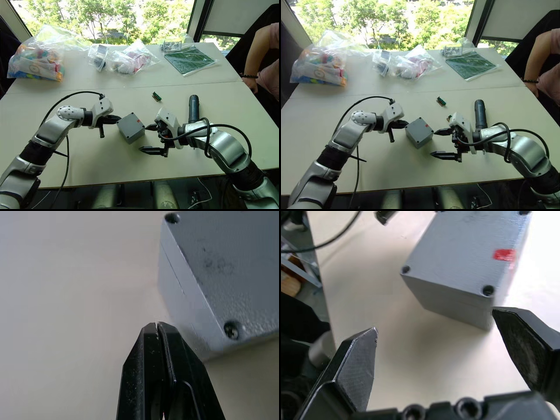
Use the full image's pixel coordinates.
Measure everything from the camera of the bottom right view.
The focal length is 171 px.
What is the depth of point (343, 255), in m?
0.251
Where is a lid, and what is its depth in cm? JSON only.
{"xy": [469, 252], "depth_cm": 11.8}
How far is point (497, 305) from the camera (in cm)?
11.7
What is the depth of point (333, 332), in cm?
20.0
